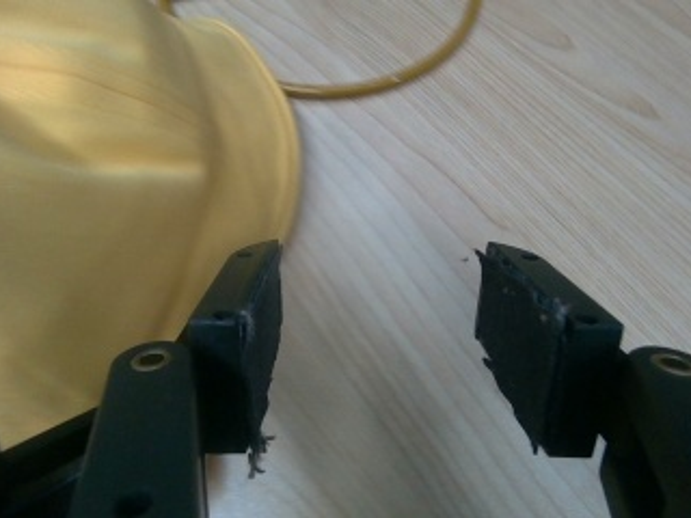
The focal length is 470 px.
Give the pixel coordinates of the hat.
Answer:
[39, 216]

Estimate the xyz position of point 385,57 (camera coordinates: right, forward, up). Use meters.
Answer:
(0.018, 0.214, 0.092)

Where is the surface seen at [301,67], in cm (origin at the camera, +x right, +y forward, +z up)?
(-2.0, 20.9, 8.6)

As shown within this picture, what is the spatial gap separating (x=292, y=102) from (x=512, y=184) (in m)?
0.10

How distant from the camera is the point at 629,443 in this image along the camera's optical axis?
2.57 inches

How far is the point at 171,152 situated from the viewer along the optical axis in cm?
12.6

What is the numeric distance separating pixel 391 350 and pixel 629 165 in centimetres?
13.1

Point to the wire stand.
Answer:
(381,85)

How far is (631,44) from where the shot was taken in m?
0.23

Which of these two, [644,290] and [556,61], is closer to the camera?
[644,290]

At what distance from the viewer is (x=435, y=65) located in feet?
0.70

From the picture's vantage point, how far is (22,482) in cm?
6.0

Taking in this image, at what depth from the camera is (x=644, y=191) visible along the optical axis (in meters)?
0.20

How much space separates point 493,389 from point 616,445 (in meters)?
0.10

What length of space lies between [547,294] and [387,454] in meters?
0.10

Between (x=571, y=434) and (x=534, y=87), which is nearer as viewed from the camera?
(x=571, y=434)

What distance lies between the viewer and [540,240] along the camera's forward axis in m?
0.18

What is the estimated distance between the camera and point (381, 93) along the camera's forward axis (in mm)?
206

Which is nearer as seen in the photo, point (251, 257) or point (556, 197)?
point (251, 257)
